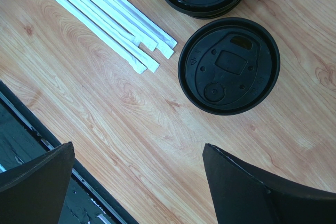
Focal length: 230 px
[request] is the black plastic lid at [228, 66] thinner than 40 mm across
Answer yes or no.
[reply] No.
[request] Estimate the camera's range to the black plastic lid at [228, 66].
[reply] The black plastic lid at [228, 66] sits about 0.199 m away.
